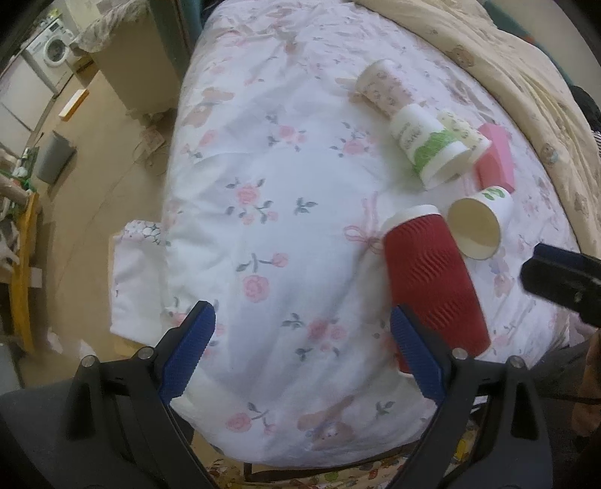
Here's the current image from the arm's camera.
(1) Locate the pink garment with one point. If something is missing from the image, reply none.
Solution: none
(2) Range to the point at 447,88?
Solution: 11.8 in
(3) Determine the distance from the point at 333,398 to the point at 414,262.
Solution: 5.1 in
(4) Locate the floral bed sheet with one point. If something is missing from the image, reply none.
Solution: 270,210
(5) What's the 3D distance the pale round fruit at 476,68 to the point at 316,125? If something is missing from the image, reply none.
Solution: none
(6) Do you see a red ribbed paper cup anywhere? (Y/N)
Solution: Y
